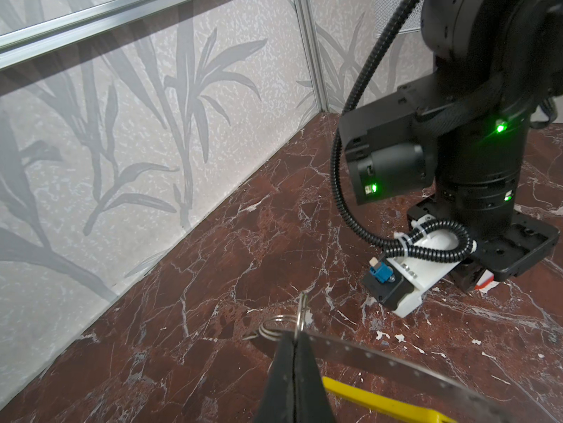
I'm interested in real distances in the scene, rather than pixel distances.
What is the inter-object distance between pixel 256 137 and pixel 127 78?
0.328m

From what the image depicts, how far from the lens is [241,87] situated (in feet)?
2.100

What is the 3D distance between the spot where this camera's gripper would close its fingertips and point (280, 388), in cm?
2.8

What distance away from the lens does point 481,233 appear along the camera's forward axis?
0.190 metres

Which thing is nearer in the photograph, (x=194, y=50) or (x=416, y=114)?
(x=416, y=114)

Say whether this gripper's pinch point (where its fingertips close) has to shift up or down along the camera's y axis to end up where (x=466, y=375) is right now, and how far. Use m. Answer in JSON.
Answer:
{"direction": "down", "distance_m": 0.116}

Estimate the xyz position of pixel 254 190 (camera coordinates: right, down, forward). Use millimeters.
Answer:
(-68, -51, 621)

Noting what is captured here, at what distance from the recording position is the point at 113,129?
0.475 m

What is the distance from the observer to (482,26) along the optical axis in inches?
4.64

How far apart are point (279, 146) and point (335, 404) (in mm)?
621

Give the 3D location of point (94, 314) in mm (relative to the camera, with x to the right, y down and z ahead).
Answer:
(-382, 197, 511)

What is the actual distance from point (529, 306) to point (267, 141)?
2.169ft

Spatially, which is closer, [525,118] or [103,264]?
[525,118]

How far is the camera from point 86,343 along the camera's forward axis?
461mm

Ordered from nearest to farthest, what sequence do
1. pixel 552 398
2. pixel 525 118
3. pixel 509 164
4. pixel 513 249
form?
pixel 525 118 → pixel 509 164 → pixel 513 249 → pixel 552 398

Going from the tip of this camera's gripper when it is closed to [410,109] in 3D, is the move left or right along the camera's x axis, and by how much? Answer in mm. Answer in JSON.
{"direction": "right", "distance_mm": 81}

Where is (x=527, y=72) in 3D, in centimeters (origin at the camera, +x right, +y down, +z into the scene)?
(12.8, -6.7, 11.5)

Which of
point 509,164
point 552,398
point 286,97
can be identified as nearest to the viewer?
point 509,164

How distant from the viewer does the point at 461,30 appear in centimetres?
12.7

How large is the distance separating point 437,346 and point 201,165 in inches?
22.78

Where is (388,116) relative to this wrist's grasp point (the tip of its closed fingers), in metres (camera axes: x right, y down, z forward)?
(0.069, -0.112, 0.064)

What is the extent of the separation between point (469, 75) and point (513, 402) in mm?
290

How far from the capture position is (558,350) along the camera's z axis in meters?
0.232

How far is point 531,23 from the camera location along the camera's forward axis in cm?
10.4

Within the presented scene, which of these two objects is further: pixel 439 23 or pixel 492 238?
pixel 492 238

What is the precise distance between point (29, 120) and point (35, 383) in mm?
417

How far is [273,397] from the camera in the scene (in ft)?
0.210
